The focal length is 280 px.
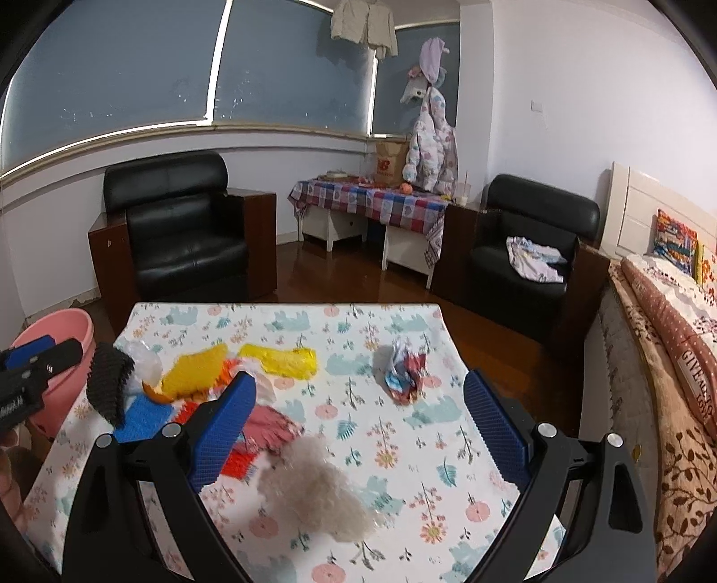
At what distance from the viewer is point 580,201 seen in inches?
50.02

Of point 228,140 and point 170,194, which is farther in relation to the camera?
point 228,140

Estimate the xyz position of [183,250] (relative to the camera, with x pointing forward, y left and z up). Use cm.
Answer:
(104.6, 79.2, 20.5)

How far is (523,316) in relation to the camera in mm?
1215

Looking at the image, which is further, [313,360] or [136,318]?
[136,318]

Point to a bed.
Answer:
(663, 358)

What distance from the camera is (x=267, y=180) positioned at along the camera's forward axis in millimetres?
1910

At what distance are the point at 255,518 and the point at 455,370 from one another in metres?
0.278

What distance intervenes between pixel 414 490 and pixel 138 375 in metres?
0.301

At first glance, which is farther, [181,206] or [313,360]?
[181,206]

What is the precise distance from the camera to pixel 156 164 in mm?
1142

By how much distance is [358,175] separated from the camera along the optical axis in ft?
8.446

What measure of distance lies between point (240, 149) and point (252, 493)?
6.657ft

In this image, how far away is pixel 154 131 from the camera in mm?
1073

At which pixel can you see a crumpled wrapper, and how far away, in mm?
(403,373), 298 mm

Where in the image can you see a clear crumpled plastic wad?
(317, 488)

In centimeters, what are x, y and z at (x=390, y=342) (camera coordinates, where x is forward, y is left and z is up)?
(37.6, -4.3, -6.5)

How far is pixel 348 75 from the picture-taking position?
1.950 meters

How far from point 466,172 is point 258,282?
160.5cm

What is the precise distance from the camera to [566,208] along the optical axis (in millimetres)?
1310
